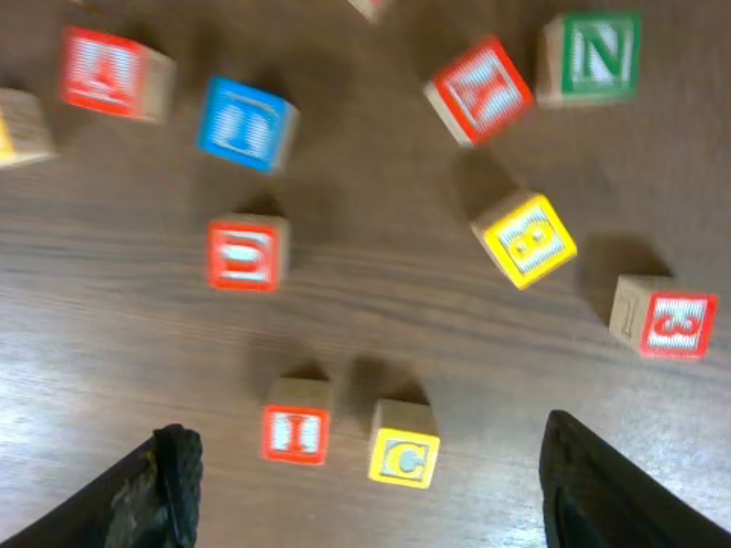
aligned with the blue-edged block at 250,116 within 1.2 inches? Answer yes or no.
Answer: No
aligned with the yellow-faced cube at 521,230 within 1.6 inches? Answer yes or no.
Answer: No
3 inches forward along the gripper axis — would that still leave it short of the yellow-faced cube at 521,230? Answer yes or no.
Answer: Yes
